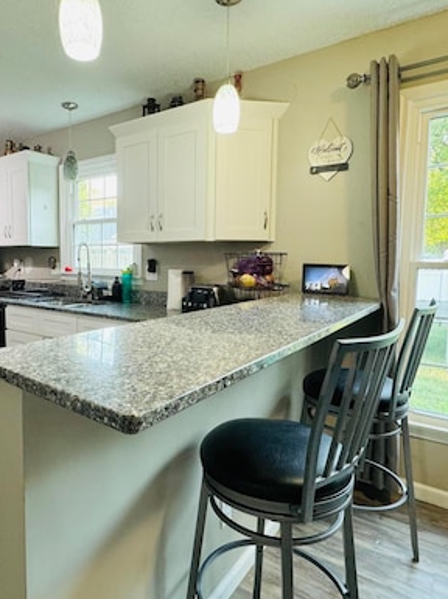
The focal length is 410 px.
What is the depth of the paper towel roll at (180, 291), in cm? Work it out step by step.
Edge pixels: (180, 268), (179, 311)
Physical size ~ 30.4 cm
Apparent size = sqrt((180 - 179)**2 + (311 - 268)**2) = 43 px
Depth = focal length * physical size / apparent size = 410 * 30.4 / 43 = 289.9 cm
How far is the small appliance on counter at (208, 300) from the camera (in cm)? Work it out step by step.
Edge pixels: (181, 302), (233, 293)
Physical size ~ 35.5 cm
Apparent size = sqrt((233 - 181)**2 + (302 - 293)**2) = 53 px
Depth = focal length * physical size / apparent size = 410 * 35.5 / 53 = 274.6 cm
